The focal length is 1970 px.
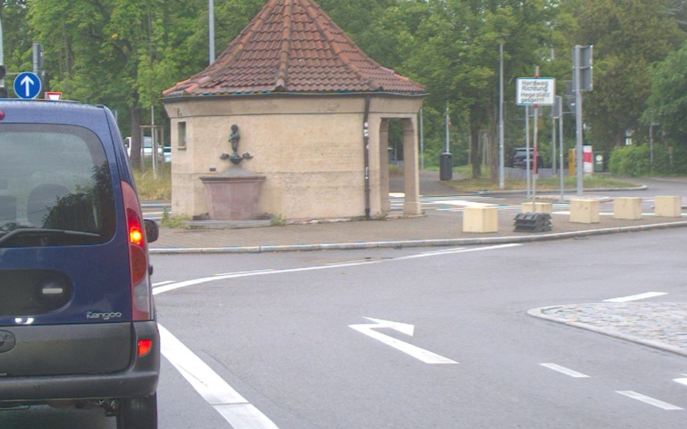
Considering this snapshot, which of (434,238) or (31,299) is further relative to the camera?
(434,238)

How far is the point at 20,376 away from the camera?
9.06 metres

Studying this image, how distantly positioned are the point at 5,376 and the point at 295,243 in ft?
80.8

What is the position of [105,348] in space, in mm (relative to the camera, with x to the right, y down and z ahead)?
(-1098, 615, 9076)

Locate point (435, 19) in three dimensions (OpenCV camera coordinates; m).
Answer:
(3.29, -6.92, 70.59)

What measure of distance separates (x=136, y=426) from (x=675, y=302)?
44.8ft

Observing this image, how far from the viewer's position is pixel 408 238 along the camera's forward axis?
3422cm

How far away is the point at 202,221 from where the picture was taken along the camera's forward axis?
127 ft

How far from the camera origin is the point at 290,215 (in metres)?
38.4

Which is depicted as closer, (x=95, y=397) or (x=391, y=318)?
(x=95, y=397)

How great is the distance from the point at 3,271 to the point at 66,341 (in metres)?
0.43

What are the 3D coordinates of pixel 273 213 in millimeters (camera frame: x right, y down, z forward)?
(-1376, -27, 38707)

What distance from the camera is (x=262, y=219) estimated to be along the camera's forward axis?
3844 centimetres

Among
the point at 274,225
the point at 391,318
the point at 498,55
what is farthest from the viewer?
the point at 498,55

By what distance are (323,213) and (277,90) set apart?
8.43 ft

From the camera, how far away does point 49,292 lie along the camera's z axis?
9.06 meters

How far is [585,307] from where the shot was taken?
21482mm

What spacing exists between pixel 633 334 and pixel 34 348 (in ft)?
32.2

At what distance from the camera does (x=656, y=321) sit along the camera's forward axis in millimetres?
19622

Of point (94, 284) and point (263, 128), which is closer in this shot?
point (94, 284)

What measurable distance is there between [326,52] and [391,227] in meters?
4.64

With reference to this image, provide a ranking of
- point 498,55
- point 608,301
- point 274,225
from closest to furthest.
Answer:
point 608,301 → point 274,225 → point 498,55

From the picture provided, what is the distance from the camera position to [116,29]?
74.0 meters
